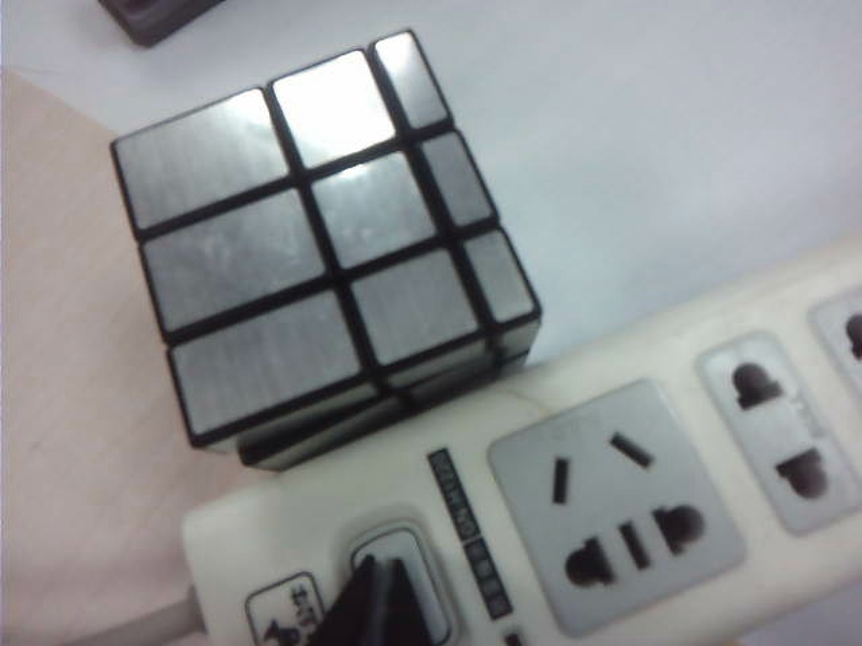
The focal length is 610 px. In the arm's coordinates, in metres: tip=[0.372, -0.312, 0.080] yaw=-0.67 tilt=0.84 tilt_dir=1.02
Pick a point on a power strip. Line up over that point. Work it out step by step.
Power strip: pixel (641, 491)
Where the gripper would land: (395, 566)
Offset right in the picture ≈ 0.042 m
Offset up in the picture ≈ 0.014 m
Picture right, in the arm's axes = (cos(yaw), sin(yaw)) = (cos(-0.67), sin(-0.67)) = (0.784, -0.621)
Picture up, in the arm's axes = (-sin(yaw), cos(yaw)) = (0.621, 0.784)
Move = offset right × picture right + offset up × picture up = 0.042 × (0.784, -0.621) + 0.014 × (0.621, 0.784) = (0.042, -0.015) m
New position = tip + move = (0.372, -0.312) + (0.042, -0.015) = (0.414, -0.327) m
Distance to move = √(0.042² + (-0.015)²) = 0.045 m
Lined up before moving (within 0.02 m)? 0.045 ≥ 0.02, so no
